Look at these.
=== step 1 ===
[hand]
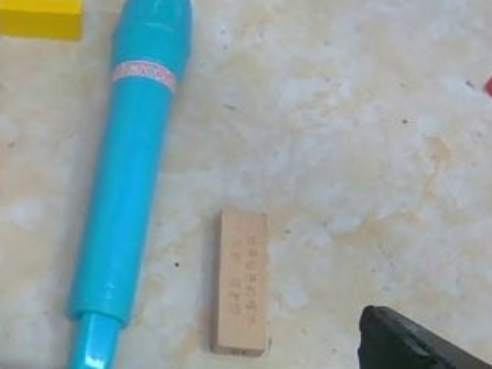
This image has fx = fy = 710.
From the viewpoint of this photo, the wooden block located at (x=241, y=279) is 14 in away.
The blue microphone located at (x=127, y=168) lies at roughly 14 in from the camera.
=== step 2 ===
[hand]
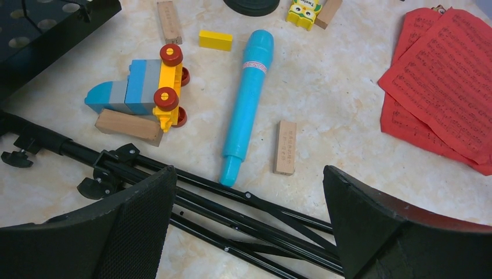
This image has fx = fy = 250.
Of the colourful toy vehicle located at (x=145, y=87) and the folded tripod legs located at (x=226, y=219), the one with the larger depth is the colourful toy vehicle.
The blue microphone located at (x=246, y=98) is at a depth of 13 in.
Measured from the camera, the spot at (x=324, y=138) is 15 in away.
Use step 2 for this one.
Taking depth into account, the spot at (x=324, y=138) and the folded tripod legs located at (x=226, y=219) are 8 in apart.
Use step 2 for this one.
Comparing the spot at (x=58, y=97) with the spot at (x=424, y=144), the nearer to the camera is the spot at (x=58, y=97).
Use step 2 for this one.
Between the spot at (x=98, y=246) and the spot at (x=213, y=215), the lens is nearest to the spot at (x=98, y=246).
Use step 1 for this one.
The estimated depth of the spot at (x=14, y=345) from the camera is 13 in.
